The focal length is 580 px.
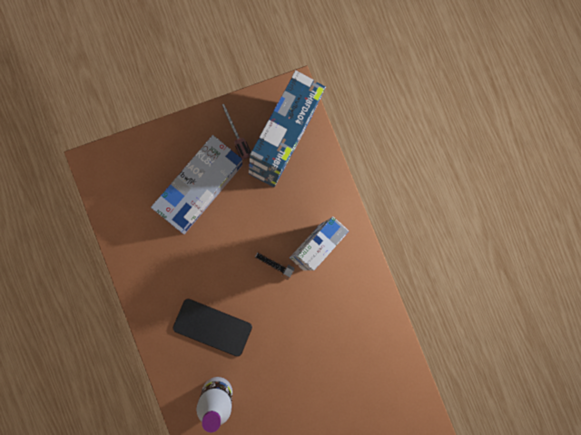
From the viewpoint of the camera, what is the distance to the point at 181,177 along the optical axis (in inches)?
43.75

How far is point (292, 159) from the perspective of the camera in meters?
1.203

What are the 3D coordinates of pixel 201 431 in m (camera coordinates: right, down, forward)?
(-0.176, 0.423, 1.137)

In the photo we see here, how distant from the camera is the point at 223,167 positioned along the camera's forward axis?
112.0 cm

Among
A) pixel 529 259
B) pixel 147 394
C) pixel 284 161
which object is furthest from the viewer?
pixel 529 259

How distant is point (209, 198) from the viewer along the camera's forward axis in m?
1.112

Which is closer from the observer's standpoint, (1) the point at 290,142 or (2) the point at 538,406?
(1) the point at 290,142

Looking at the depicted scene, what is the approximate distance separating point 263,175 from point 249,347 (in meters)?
0.348

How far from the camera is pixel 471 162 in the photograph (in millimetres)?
2010

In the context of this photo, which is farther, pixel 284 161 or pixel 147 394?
pixel 147 394

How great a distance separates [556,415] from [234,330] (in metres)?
1.366

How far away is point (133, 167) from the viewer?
1173 mm

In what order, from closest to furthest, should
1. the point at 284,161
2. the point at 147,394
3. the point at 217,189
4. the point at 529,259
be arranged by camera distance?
1. the point at 284,161
2. the point at 217,189
3. the point at 147,394
4. the point at 529,259

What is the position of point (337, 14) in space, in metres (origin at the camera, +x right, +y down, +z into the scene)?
(0.163, -0.709, 2.018)

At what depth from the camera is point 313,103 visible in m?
1.004

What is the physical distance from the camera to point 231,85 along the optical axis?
196.3 cm

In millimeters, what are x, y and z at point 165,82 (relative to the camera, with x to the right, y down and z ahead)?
(-420, -454, 1944)

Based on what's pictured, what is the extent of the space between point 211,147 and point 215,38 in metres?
0.981

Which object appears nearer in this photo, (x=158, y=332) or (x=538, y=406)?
(x=158, y=332)

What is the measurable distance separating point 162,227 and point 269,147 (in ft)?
1.040

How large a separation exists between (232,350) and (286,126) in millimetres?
462

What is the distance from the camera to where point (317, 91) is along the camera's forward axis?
3.303 ft

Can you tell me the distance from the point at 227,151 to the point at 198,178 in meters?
0.076
